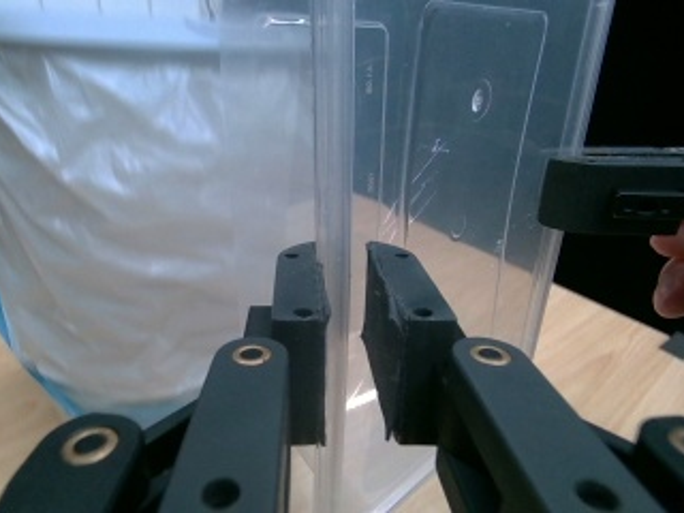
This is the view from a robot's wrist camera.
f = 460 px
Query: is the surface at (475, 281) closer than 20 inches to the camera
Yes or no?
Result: Yes
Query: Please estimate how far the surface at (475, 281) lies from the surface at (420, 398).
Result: 4.5 inches
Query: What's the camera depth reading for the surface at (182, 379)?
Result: 8.9 inches
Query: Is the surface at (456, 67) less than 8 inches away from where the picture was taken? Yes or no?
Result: Yes
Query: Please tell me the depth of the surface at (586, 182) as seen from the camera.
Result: 5.6 inches
